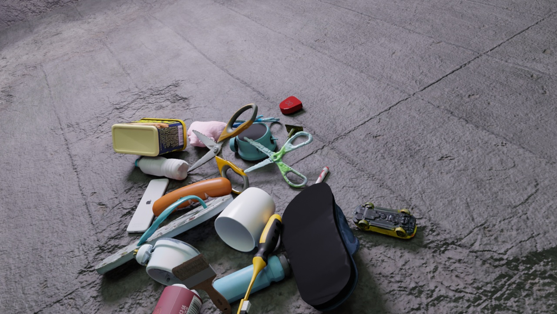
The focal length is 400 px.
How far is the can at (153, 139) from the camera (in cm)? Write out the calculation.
Edge pixels: (111, 136), (187, 136)
Physical size ≈ 17.5 cm
Size in pixels = 187 − 111 = 76 px
Distance from the camera = focal length × physical size / size in pixels = 400 × 17.5 / 76 = 92.1 cm
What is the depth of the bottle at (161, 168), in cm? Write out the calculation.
Edge pixels: (135, 161), (187, 171)
Physical size ≈ 12.0 cm
Size in pixels = √((187 − 135)² + (171 − 161)²) = 53 px
Distance from the camera = focal length × physical size / size in pixels = 400 × 12.0 / 53 = 90.6 cm
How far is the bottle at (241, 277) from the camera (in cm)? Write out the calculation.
Edge pixels: (218, 291), (288, 261)
Physical size ≈ 12.0 cm
Size in pixels = √((288 − 218)² + (291 − 261)²) = 76 px
Distance from the camera = focal length × physical size / size in pixels = 400 × 12.0 / 76 = 63.2 cm
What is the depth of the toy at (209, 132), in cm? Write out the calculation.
Edge pixels: (186, 132), (222, 131)
Physical size ≈ 8.6 cm
Size in pixels = √((222 − 186)² + (132 − 131)²) = 36 px
Distance from the camera = focal length × physical size / size in pixels = 400 × 8.6 / 36 = 95.6 cm
